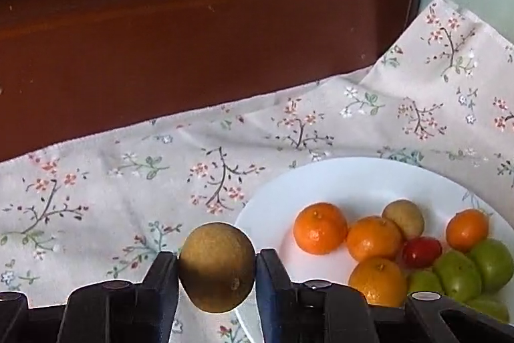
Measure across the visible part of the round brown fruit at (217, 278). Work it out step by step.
Real size ~ 2.9 cm
Edge pixels: (217, 222), (217, 313)
Size in the image = 313 - 222 = 91 px
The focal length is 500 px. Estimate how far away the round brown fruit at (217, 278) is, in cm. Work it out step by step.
Depth = focal length * real size / size in the image = 500 * 2.9 / 91 = 15.9 cm
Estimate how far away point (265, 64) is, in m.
0.400
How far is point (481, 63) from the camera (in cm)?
39.5
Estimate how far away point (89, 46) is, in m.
0.318
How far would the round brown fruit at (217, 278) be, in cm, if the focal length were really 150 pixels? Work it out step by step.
Depth = focal length * real size / size in the image = 150 * 2.9 / 91 = 4.8 cm
